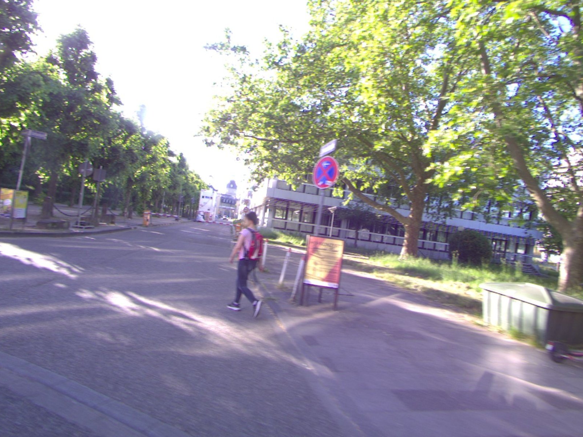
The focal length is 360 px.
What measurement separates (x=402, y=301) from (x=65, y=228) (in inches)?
541

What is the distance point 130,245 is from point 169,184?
28.7 m

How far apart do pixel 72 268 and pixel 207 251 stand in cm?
742

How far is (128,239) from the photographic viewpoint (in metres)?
15.6

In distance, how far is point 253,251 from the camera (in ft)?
18.6

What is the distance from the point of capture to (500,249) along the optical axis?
144 feet

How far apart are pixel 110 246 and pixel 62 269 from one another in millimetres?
5067

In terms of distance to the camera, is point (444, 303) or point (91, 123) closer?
point (444, 303)

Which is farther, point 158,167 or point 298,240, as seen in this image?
point 158,167

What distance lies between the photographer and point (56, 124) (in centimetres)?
1906

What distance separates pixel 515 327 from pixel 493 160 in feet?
10.7

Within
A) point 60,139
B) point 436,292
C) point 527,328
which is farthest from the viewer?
point 60,139

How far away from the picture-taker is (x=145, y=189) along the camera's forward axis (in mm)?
39134

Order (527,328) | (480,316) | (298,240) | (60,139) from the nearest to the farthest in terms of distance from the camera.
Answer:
(527,328) → (480,316) → (60,139) → (298,240)

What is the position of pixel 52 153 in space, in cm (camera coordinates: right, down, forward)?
(-1139, -296, 1782)

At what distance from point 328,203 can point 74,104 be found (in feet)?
73.5

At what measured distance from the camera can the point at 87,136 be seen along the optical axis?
2041cm

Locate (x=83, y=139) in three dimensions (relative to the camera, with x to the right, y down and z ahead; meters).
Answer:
(-11.28, -4.14, 20.21)

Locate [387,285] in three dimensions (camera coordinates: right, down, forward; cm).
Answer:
(303, 203, 1118)

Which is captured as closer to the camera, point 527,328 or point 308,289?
point 527,328

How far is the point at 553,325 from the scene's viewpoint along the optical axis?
5.48 m

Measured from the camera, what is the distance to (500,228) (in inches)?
1509

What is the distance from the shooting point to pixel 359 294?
8.84m
